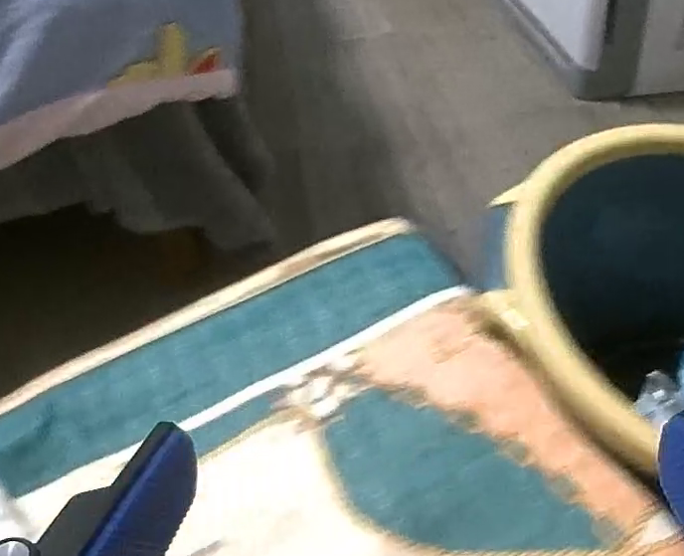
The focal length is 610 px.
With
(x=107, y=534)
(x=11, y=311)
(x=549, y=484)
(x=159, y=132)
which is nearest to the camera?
(x=107, y=534)

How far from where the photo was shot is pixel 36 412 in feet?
0.99

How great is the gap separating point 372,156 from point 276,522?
603 mm

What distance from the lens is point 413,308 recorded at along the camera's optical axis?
0.32 metres

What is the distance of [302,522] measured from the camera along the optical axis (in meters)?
0.26

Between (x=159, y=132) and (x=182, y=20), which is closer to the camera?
(x=182, y=20)

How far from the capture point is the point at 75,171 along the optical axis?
0.50 m

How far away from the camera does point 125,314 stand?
65.8 centimetres

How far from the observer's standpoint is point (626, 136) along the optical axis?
14.13 inches

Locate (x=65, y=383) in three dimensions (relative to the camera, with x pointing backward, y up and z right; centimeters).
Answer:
(-31.4, -5.9, -15.6)

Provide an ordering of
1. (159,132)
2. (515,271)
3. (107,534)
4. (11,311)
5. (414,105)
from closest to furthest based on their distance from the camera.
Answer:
(107,534), (515,271), (159,132), (11,311), (414,105)

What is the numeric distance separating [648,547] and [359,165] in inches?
24.94

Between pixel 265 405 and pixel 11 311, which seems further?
pixel 11 311

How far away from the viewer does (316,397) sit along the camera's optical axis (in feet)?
0.98

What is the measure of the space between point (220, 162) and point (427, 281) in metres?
0.30

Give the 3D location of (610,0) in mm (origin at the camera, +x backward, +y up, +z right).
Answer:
(-719, 383, 359)

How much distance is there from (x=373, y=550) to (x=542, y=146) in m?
0.66

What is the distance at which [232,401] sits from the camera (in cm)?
30.2

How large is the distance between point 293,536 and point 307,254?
0.535ft

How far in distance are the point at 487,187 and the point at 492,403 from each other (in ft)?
1.63

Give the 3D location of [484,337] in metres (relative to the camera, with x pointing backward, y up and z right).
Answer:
(-0.303, -0.030, 0.072)

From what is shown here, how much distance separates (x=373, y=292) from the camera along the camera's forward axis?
0.33 m
